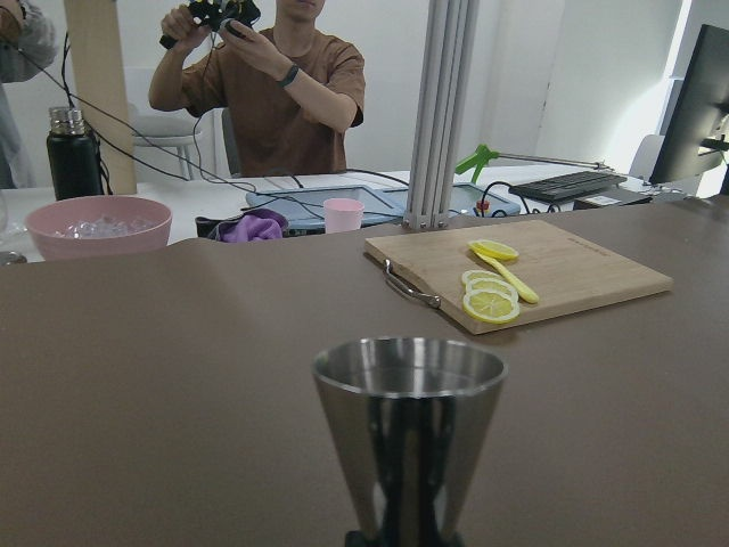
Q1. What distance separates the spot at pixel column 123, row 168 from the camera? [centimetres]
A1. 116.4

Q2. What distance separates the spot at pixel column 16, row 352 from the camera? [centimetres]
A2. 45.2

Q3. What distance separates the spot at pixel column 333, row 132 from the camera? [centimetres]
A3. 167.9

